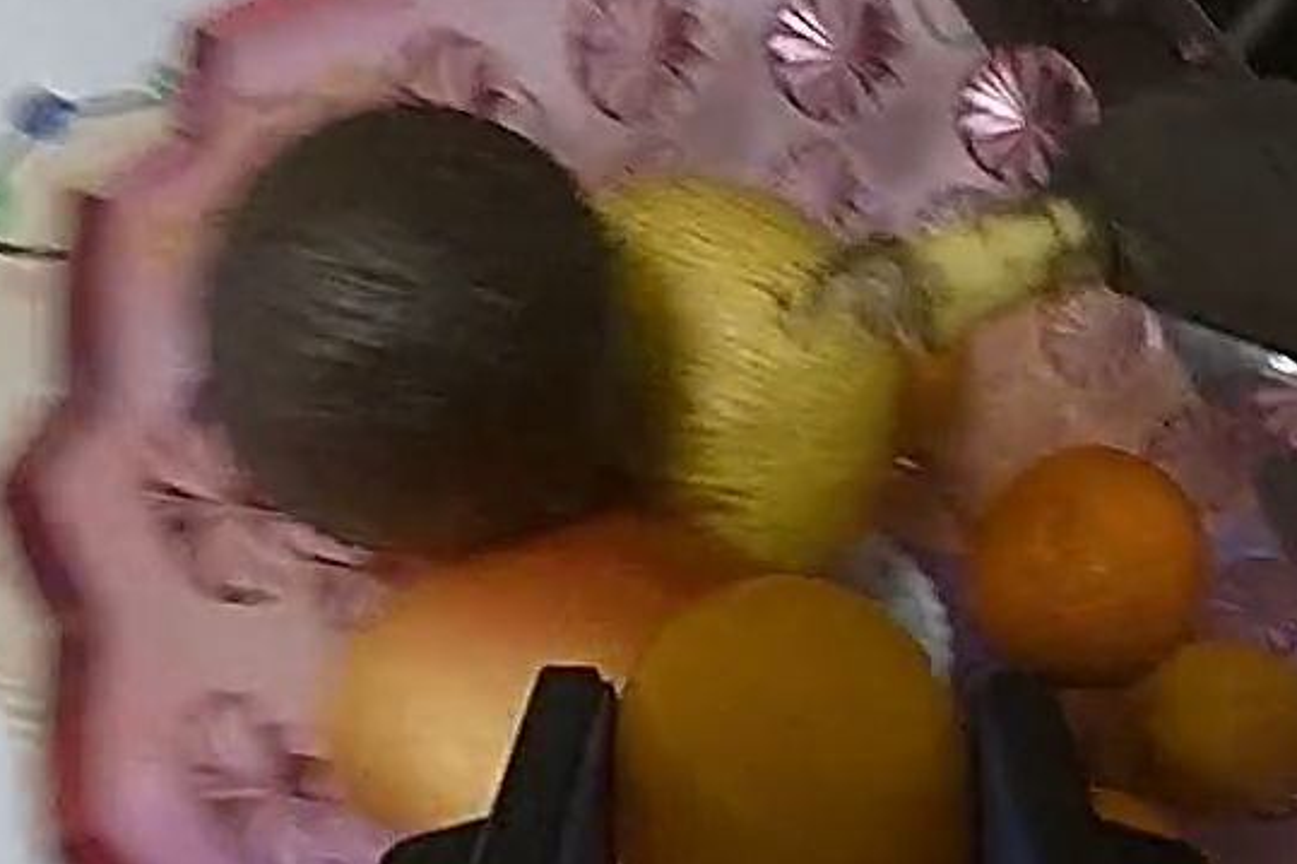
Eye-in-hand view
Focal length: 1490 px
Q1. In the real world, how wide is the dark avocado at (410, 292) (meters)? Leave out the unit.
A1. 0.048

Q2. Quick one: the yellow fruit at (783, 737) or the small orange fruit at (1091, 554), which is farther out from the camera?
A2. small orange fruit

